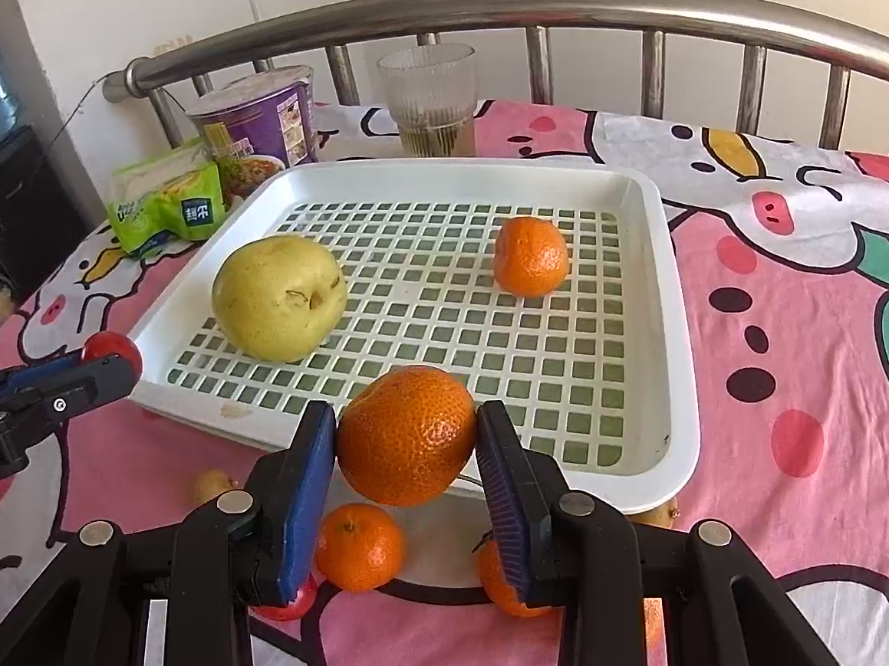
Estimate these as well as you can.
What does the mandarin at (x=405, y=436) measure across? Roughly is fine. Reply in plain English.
The mandarin at (x=405, y=436): about 3 cm.
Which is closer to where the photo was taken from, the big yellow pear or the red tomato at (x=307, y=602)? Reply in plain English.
The red tomato is nearer the lens.
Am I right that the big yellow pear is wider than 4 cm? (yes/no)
Yes
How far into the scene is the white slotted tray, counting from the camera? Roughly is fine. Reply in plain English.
22 cm, roughly.
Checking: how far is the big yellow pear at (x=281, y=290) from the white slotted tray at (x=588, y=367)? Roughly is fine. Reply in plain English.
They're about 16 cm apart.
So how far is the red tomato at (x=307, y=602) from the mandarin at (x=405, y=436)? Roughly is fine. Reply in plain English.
Roughly 12 cm in a straight line.
